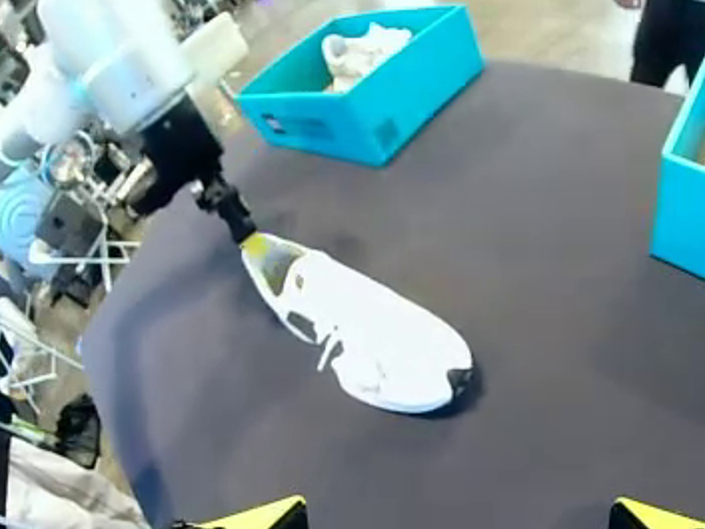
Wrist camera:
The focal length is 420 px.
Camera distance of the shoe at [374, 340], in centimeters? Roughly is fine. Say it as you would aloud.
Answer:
thirty-seven centimetres
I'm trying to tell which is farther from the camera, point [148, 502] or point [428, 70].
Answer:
point [428, 70]
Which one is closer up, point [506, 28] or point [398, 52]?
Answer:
point [398, 52]
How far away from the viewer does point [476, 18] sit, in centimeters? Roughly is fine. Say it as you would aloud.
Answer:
two hundred seventy-two centimetres
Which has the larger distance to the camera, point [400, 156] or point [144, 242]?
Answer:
point [144, 242]
